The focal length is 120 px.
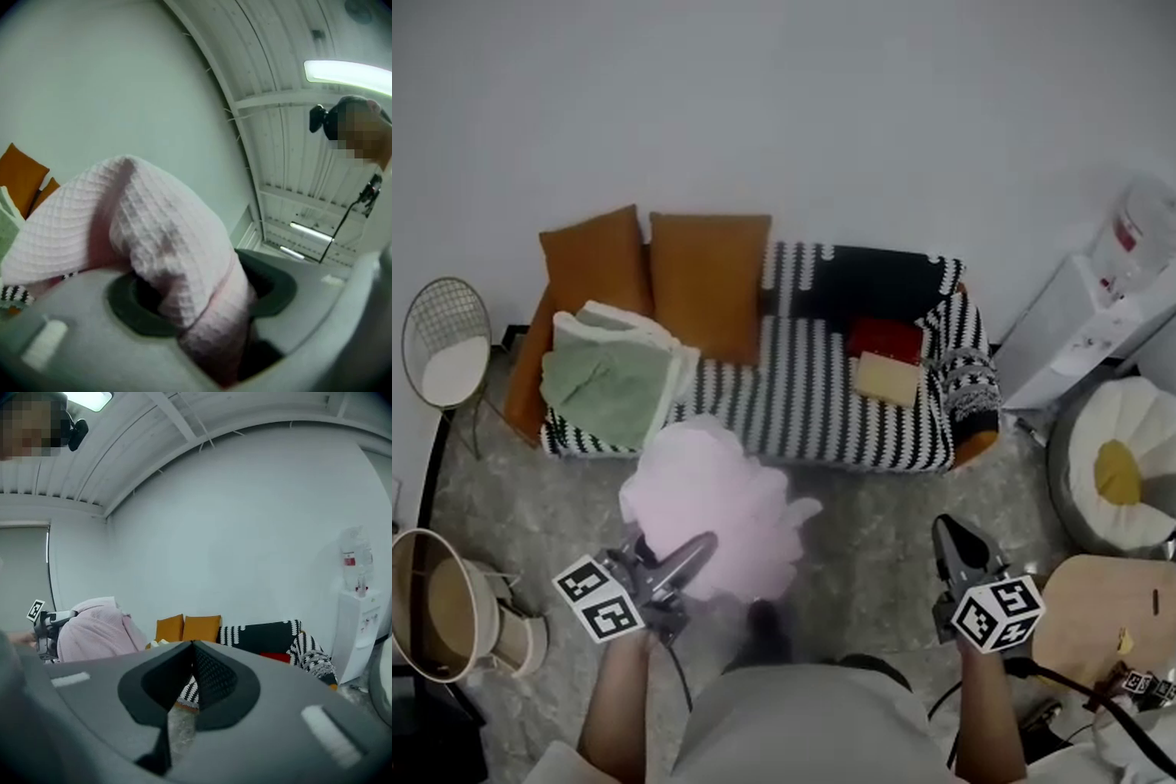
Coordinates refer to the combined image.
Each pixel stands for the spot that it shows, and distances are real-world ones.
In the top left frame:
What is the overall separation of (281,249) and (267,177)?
561.0 centimetres

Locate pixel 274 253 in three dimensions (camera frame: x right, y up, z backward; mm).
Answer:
(4677, -3457, -5698)

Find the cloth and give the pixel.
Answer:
(156,238)

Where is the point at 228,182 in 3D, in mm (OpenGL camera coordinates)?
(550, 232, -1950)

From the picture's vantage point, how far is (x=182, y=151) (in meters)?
1.208

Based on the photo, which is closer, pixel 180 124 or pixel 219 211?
pixel 180 124

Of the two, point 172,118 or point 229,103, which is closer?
point 172,118

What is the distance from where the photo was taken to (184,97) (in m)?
1.023

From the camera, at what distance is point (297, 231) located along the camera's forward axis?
3160mm

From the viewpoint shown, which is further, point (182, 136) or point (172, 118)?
point (182, 136)

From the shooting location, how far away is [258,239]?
222.89 inches

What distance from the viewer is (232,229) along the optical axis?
2.627 metres

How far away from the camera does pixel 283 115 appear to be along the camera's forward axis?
3.645 ft

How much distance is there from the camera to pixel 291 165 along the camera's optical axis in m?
1.657

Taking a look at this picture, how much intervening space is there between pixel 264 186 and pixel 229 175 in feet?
3.979

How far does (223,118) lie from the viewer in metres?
1.454

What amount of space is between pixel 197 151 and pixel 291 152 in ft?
4.972

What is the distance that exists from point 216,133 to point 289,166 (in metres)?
1.428
